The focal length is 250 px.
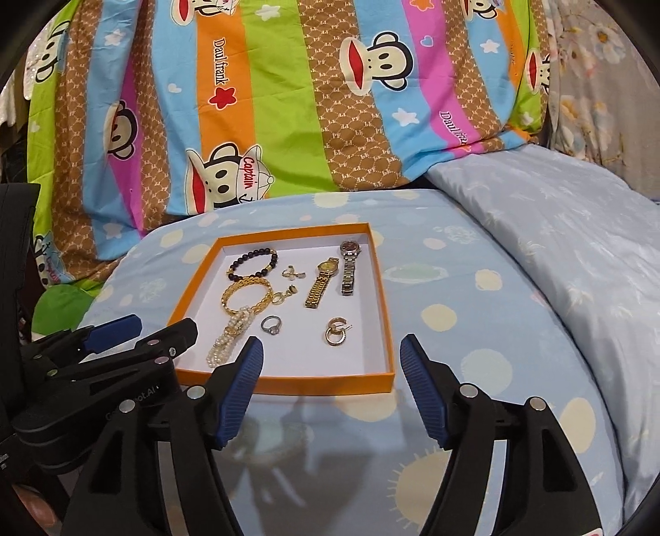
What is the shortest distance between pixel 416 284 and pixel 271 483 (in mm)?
231

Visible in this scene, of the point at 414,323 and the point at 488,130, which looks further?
the point at 488,130

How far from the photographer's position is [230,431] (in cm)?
6.6

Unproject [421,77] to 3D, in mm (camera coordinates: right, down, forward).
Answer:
(235, -524, 486)

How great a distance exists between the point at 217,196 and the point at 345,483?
55.1 cm

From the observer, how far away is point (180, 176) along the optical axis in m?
0.501

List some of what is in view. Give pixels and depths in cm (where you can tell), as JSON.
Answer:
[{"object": "pearl strand", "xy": [229, 336]}, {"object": "orange-rimmed shallow box", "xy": [289, 384], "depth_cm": 16.9}, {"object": "bright striped cartoon-monkey blanket", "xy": [289, 103], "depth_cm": 48.1}, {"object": "ring", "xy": [271, 325]}, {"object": "silver watch", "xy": [350, 267], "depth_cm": 28.9}, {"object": "paler blue quilt", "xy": [557, 248]}]

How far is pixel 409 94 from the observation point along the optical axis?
502 mm

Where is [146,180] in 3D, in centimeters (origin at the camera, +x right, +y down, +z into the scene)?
(-49.8, -26.1, 52.0)

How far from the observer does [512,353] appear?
0.591ft

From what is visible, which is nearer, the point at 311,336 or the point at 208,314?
the point at 311,336

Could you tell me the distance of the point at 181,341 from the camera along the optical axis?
0.429ft

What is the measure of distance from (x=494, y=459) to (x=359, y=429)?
106mm

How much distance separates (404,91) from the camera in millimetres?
499

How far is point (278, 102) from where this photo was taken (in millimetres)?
480

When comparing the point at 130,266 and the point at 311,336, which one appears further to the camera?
the point at 130,266

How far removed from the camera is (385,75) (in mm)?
478

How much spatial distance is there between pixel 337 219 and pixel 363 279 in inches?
5.69
